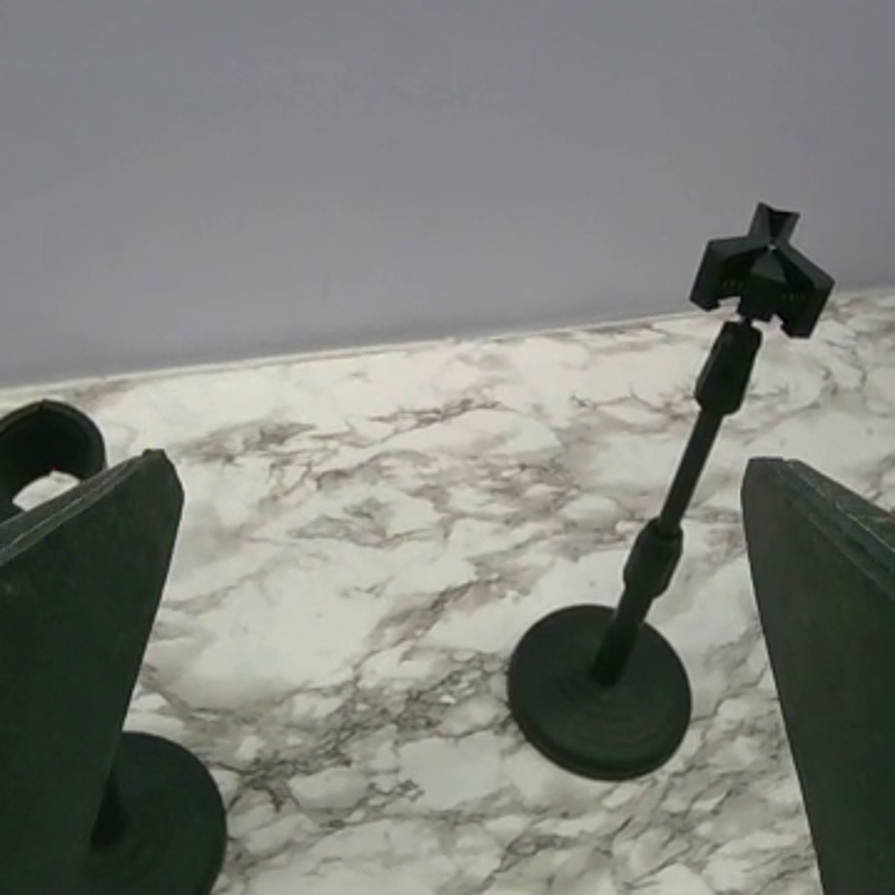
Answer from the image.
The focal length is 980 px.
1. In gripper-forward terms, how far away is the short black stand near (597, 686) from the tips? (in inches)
5.4 in
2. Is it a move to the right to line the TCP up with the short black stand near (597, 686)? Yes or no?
yes
